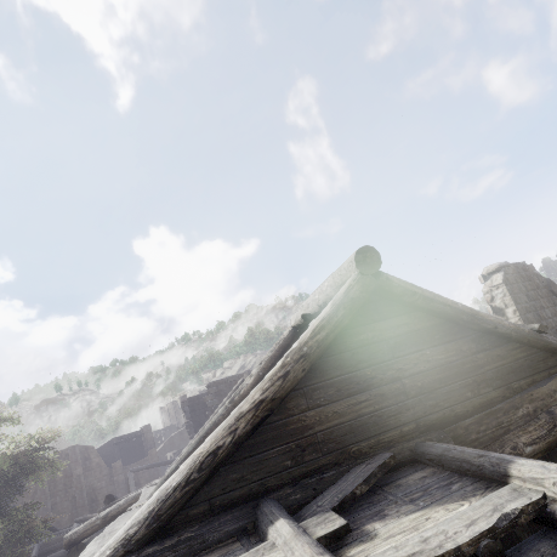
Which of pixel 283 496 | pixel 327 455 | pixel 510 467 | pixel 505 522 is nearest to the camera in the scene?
pixel 505 522

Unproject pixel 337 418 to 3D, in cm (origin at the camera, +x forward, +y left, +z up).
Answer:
(519, -83, -194)

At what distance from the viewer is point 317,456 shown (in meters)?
4.97

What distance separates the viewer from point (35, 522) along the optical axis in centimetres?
1664

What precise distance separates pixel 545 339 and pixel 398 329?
2.74 m

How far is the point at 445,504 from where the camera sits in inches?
144

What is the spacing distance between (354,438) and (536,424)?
9.56 feet

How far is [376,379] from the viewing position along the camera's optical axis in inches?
217

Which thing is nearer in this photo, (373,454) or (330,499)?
(330,499)

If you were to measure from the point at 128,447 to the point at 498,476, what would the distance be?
7357 cm

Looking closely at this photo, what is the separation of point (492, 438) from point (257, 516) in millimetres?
3582

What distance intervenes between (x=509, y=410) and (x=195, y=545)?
4797 millimetres

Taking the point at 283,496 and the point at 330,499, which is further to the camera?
the point at 283,496

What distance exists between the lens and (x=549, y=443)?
5.47 meters

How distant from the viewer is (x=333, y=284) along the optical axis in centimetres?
673

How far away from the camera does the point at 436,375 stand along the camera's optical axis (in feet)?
18.8

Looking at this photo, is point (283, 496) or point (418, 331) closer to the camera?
point (283, 496)

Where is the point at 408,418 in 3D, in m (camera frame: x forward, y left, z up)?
(5.43, -1.88, -2.04)

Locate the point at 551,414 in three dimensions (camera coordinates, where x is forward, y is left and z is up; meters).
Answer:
(5.74, -4.23, -2.13)

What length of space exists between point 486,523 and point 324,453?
225 cm

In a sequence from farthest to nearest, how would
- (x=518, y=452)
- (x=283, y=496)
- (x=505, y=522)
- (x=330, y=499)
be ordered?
(x=518, y=452), (x=283, y=496), (x=330, y=499), (x=505, y=522)

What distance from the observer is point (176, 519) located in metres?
4.39

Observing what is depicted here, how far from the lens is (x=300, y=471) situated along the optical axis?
486 centimetres
